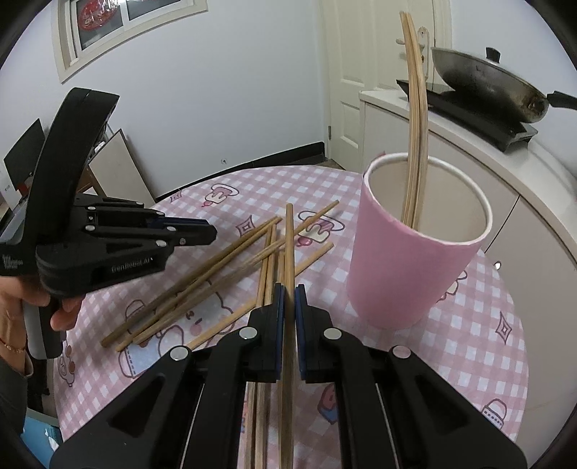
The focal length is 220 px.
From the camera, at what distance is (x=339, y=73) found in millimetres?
1088

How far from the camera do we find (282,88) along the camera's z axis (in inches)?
50.00

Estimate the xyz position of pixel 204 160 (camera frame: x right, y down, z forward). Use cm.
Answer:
(-58.5, -52.8, 143.4)

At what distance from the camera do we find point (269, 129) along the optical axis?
4.788 feet

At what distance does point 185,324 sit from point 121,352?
0.282 ft

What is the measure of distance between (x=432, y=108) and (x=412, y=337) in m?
0.44

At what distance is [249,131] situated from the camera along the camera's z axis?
141.4cm

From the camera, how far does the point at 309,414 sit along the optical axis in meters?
0.12

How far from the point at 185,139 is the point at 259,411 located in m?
1.53

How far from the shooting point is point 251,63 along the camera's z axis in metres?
1.08

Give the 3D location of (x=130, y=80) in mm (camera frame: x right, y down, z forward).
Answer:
(-950, -931, 845)

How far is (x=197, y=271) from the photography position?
21.2 cm

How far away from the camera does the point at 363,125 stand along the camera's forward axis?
46.7cm

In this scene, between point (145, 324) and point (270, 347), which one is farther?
point (145, 324)

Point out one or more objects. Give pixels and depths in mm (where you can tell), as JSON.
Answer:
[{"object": "single chopstick", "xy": [288, 237]}, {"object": "chopsticks", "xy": [208, 272], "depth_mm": 209}, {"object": "pink cup", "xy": [411, 267], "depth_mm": 95}]

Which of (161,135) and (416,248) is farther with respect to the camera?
(161,135)

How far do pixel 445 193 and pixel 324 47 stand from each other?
1509 millimetres

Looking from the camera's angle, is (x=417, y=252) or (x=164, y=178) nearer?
(x=417, y=252)
